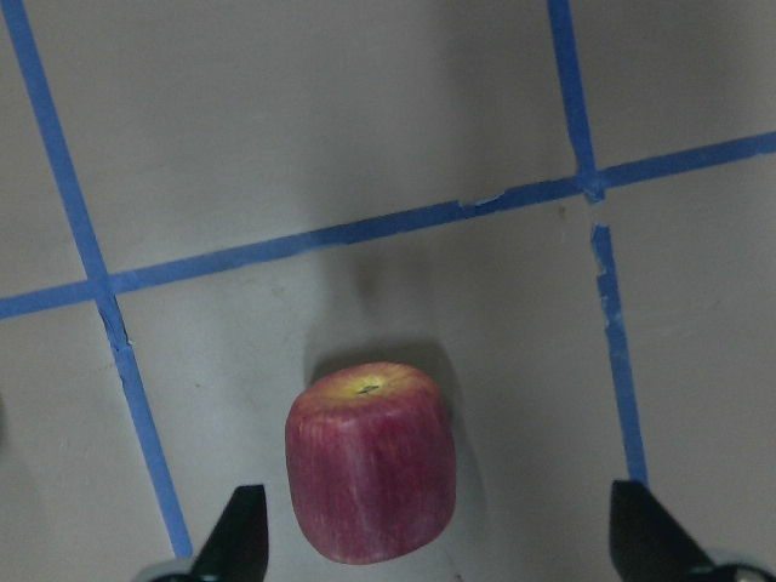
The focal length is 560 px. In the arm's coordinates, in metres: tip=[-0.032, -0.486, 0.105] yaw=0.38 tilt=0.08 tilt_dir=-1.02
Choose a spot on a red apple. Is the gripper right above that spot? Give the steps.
Red apple: pixel (370, 451)
Spot straight below the gripper: (420, 409)
Gap right in the picture ≈ -0.020 m
Gap up in the picture ≈ -0.012 m
Picture right, in the arm's axes = (cos(yaw), sin(yaw)) = (cos(0.38), sin(0.38)) = (0.929, 0.371)
Picture up, in the arm's axes = (-sin(yaw), cos(yaw)) = (-0.371, 0.929)
Move = gap right × picture right + gap up × picture up = -0.020 × (0.929, 0.371) + (-0.012) × (-0.371, 0.929) = (-0.014, -0.019) m
Goal = tip + move = (-0.032, -0.486) + (-0.014, -0.019) = (-0.046, -0.505) m
Length of the move = √((-0.014)² + (-0.019)²) = 0.024 m
Lined up (within 0.02 m)? 0.024 ≥ 0.02, so no
